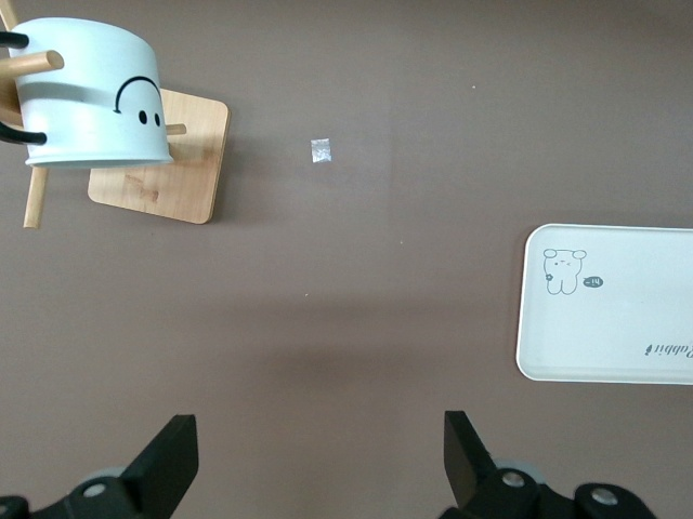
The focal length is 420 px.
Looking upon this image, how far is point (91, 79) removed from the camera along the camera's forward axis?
0.876ft

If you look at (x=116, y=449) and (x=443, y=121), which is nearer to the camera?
(x=443, y=121)

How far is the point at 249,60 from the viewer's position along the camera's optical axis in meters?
0.539

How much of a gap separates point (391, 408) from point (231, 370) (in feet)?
0.760

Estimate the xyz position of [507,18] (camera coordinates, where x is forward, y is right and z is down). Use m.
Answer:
(0.537, 0.203, -0.317)

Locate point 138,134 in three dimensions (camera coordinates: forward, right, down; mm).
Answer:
(288, -146, -90)

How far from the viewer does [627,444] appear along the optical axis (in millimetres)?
606

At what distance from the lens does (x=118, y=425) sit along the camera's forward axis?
59.1 cm

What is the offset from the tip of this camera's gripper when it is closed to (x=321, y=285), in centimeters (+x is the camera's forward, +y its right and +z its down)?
(40.9, -2.9, -3.3)

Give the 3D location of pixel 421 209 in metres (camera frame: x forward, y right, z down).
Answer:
(0.564, 0.096, -0.074)

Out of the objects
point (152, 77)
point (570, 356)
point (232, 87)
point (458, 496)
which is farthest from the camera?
point (570, 356)

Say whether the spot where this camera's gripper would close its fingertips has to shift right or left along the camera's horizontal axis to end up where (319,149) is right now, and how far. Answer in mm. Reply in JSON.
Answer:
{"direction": "left", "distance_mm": 29}

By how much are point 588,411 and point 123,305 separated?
673 mm

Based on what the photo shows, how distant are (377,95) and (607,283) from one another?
40.7 cm

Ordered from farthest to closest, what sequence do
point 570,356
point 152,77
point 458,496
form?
point 570,356 → point 152,77 → point 458,496

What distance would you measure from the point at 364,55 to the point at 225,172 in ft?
0.775

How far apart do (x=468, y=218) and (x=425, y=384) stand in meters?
0.238

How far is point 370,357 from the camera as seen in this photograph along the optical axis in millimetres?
585

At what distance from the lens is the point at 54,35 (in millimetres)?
259

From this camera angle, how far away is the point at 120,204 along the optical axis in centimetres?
55.0

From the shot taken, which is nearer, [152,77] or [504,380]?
[152,77]

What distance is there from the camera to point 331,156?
55.4 cm

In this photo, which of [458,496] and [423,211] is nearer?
[458,496]

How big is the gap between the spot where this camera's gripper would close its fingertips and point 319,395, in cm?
44.5

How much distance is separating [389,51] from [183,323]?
1.496 ft

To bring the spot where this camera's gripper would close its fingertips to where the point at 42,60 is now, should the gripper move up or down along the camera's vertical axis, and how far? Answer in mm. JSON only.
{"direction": "up", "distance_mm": 170}

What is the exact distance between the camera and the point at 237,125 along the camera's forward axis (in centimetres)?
54.8
